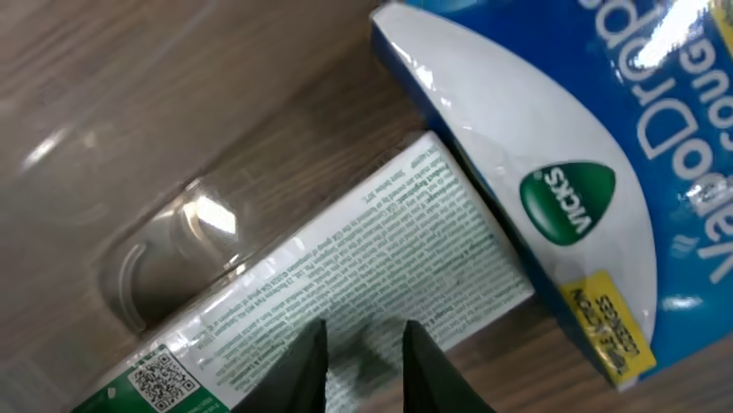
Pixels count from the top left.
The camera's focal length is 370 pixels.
What's the range from the camera to the surface at (x=160, y=116) in inches? -> 4.3
What's the range from the camera to the surface at (x=267, y=334) in inches? -> 3.6
What's the range from the camera to the surface at (x=422, y=235) in inches? -> 3.5
What's the range from the camera to the surface at (x=589, y=310) in inches? -> 3.3
